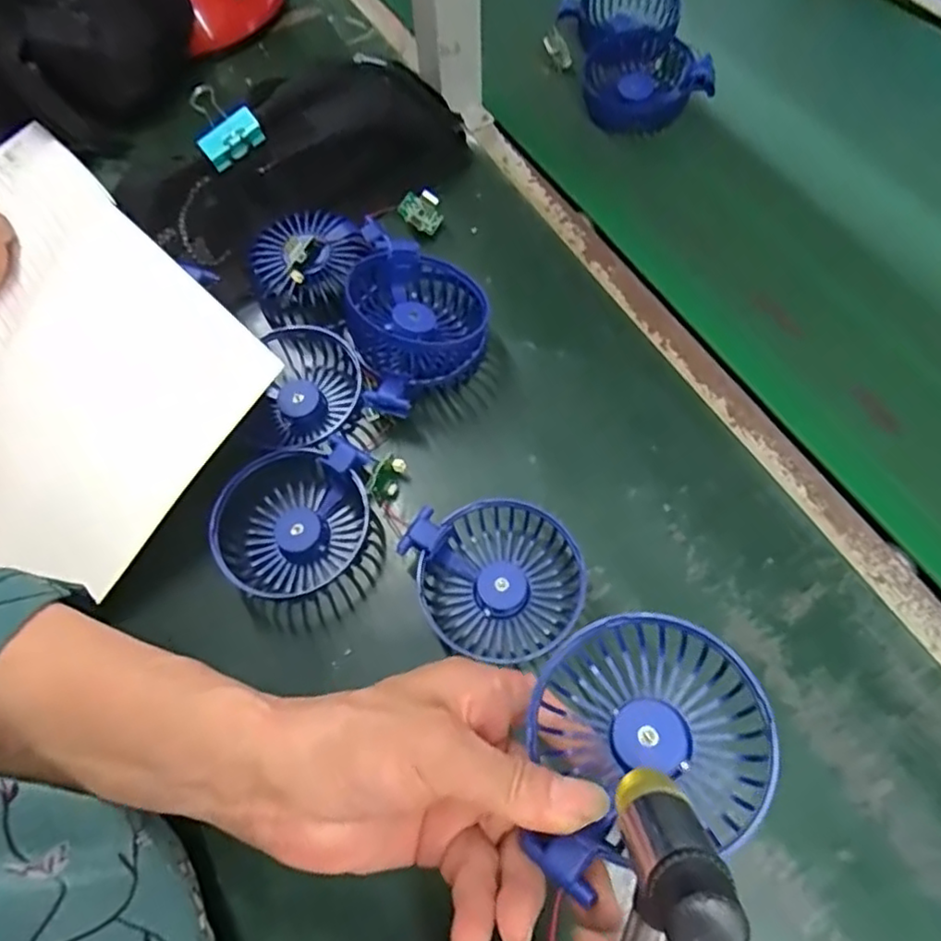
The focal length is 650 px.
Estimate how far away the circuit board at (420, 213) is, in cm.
48.3
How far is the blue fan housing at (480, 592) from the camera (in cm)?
36.2
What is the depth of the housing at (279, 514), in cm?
38.2
